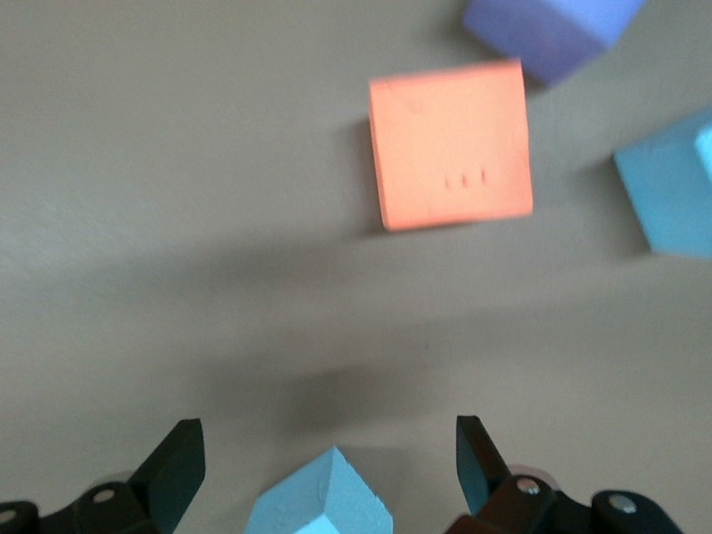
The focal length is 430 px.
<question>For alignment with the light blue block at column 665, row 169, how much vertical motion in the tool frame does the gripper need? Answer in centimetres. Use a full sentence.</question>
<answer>For the arm to point straight at the light blue block at column 665, row 169, its up/down shift in the gripper's own frame is 10.0 cm up.</answer>
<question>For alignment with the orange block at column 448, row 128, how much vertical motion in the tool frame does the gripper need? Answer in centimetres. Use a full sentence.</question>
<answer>For the arm to point straight at the orange block at column 448, row 128, its up/down shift in the gripper's own frame is 11.5 cm up.</answer>
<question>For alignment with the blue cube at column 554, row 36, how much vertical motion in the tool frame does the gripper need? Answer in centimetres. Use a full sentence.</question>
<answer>For the arm to point straight at the blue cube at column 554, row 36, its up/down shift in the gripper's own frame is 15.6 cm up.</answer>
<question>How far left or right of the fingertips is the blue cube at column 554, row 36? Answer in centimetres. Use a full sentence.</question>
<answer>The lateral offset of the blue cube at column 554, row 36 from the gripper fingertips is 9.4 cm to the right.</answer>
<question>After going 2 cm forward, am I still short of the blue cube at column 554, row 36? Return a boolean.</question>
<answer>true</answer>
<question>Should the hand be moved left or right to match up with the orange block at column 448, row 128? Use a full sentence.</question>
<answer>The orange block at column 448, row 128 is positioned to the gripper's right.</answer>
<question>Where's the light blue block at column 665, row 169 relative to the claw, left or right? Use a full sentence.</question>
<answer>To reach the light blue block at column 665, row 169, the hand has to go right.</answer>
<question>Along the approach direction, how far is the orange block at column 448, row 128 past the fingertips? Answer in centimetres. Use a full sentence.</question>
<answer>To be level with the orange block at column 448, row 128, the gripper must still advance 2.3 cm.</answer>
